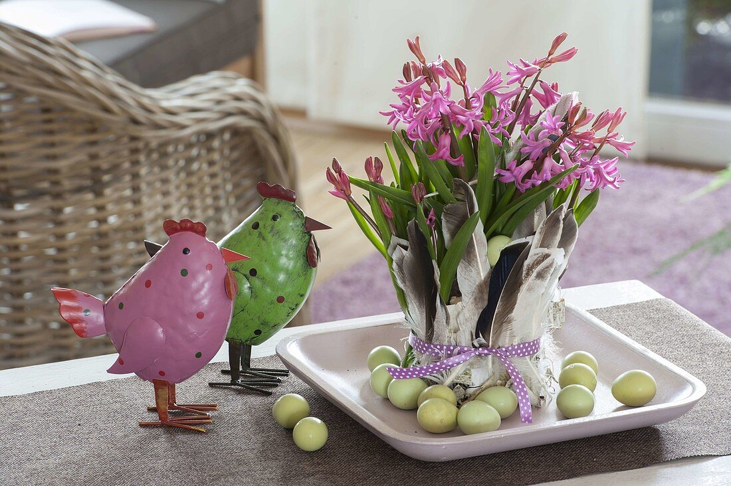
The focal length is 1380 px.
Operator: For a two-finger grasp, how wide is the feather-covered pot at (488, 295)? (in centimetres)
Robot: roughly 14.2 cm
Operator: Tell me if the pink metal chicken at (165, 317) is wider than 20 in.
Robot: nope
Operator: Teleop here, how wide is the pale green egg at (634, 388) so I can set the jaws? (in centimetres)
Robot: roughly 3.3 cm
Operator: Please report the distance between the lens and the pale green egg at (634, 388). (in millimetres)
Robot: roughly 1271 mm
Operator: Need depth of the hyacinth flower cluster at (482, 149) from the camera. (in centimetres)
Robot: roughly 117.4 cm
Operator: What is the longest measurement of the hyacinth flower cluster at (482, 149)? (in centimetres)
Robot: roughly 26.3 cm
